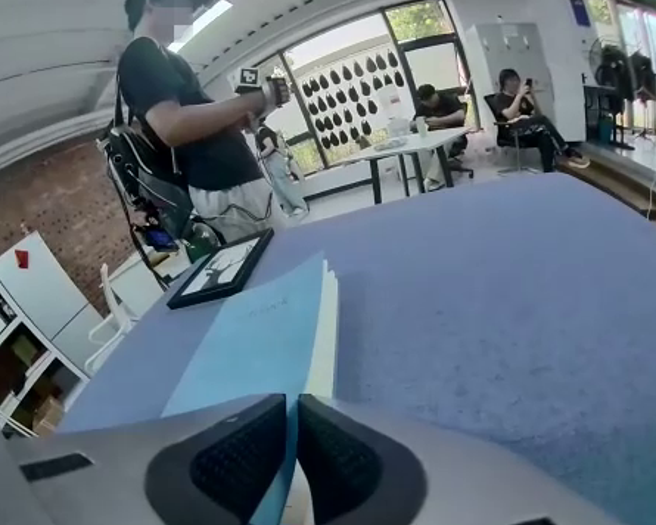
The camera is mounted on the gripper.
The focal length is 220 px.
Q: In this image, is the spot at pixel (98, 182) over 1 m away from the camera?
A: Yes.
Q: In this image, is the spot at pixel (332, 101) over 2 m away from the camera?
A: Yes.
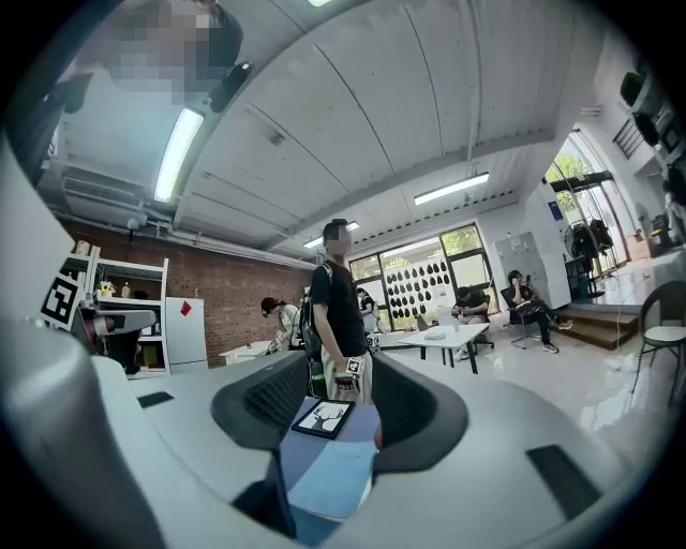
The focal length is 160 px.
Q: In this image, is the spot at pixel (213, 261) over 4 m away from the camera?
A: No.
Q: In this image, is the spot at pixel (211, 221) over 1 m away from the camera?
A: Yes.
